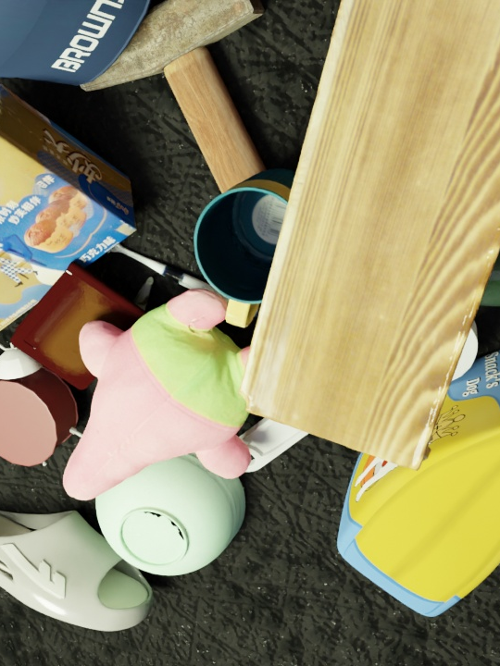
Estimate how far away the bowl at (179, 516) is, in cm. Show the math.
Edges: (96, 515), (245, 515)
Real span across the line of sight ≈ 14.3 cm
Span in pixels = 245 - 96 = 149 px
Focal length ≈ 850 px
Distance = focal length × real span / span in pixels = 850 × 14.3 / 149 = 81.6 cm
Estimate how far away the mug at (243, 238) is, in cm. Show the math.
Edges: (270, 169), (229, 324)
Real span across the line of sight ≈ 12.1 cm
Span in pixels = √((270 - 229)² + (324 - 169)²) = 160 px
Distance = focal length × real span / span in pixels = 850 × 12.1 / 160 = 64.3 cm
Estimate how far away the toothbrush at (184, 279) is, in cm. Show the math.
Edges: (110, 251), (257, 313)
Real span across the line of sight ≈ 14.4 cm
Span in pixels = √((257 - 110)² + (313 - 251)²) = 160 px
Distance = focal length × real span / span in pixels = 850 × 14.4 / 160 = 76.5 cm
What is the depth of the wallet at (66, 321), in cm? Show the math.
Edges: (105, 285), (45, 368)
Real span across the line of sight ≈ 9.4 cm
Span in pixels = √((105 - 45)² + (368 - 285)²) = 102 px
Distance = focal length × real span / span in pixels = 850 × 9.4 / 102 = 78.3 cm
